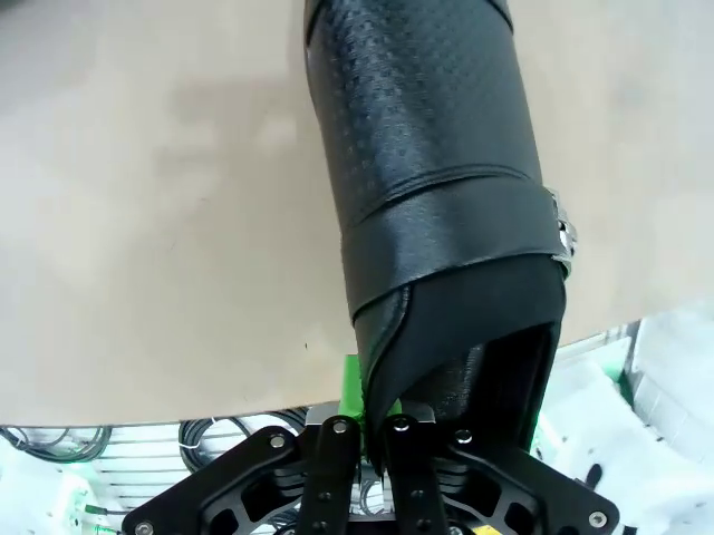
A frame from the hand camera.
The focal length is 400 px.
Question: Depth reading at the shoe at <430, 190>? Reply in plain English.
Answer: Maybe 10.2 centimeters.

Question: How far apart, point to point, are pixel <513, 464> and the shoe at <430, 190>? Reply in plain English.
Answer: I get 7.3 centimeters.

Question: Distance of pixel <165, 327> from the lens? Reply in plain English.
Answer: The camera is 23.8 centimeters from pixel <165, 327>.

